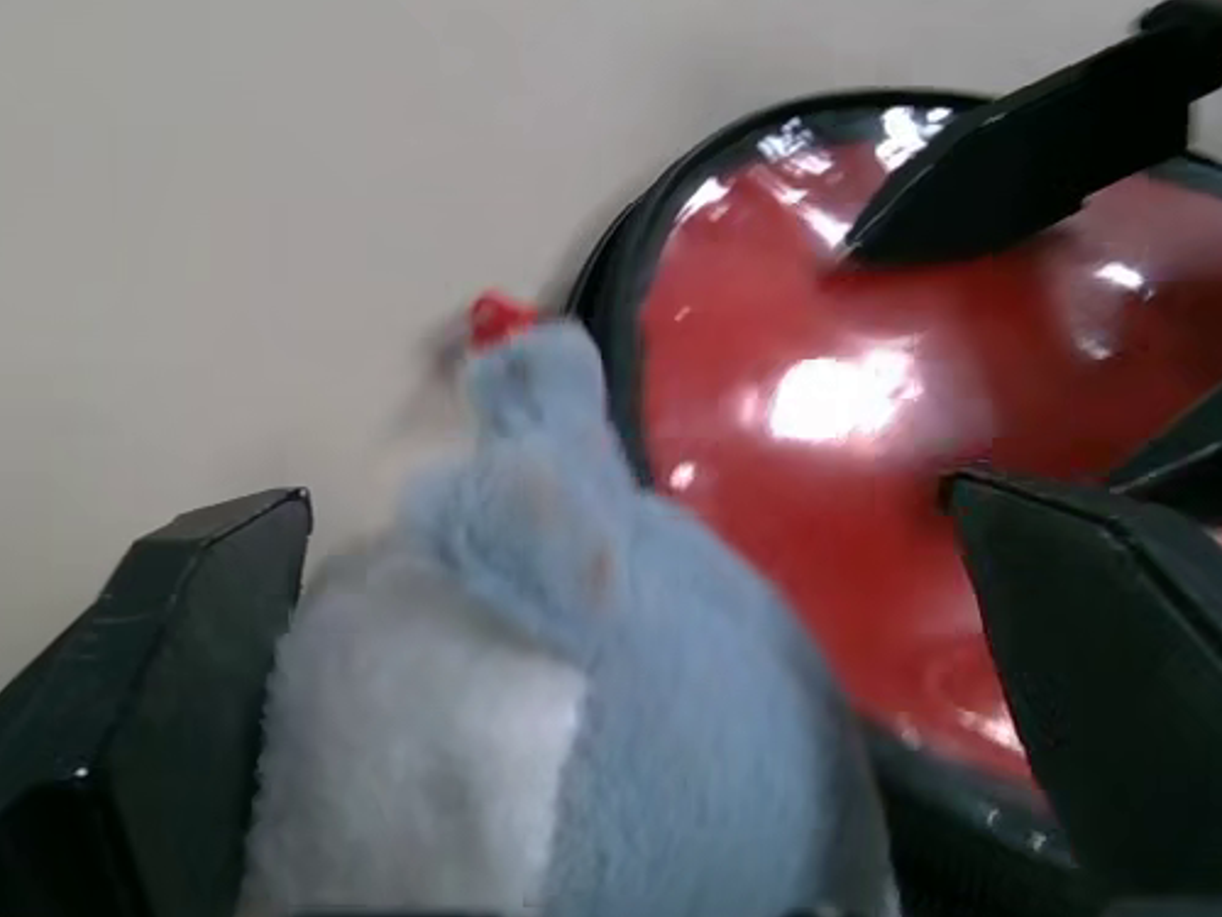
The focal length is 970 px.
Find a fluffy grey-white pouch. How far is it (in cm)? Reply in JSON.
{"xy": [548, 668], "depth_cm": 7.5}
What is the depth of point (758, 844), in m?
0.07
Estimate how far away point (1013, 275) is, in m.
0.18
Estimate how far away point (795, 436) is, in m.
0.16
